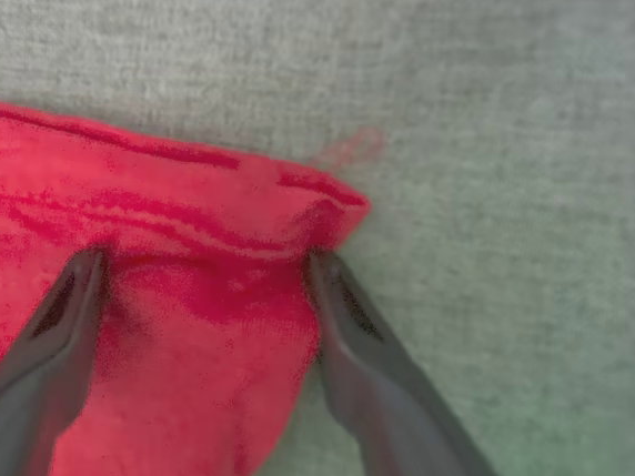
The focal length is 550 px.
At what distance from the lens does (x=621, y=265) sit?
10.2 cm

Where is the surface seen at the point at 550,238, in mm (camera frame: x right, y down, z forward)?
(39, 0, 102)

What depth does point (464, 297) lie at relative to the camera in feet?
0.34

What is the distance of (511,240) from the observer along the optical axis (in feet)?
0.34

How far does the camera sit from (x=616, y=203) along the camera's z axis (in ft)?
0.33

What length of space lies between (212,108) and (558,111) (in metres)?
0.06

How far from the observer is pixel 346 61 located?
0.10m

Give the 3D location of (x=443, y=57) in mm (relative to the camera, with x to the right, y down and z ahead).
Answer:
(21, -32, 100)

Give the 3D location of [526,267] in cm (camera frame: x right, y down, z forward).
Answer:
(3.5, 0.5, 10.3)

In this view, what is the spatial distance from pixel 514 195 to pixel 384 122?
0.03 m

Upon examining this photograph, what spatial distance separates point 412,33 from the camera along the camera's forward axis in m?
0.10

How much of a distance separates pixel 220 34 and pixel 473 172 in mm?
52

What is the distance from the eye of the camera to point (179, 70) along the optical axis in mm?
103

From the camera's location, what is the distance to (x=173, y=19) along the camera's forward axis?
102 mm

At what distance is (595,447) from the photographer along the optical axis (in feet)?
0.34

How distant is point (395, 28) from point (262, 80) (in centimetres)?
2.5

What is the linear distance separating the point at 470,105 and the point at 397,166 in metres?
0.02

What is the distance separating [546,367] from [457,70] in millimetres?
54
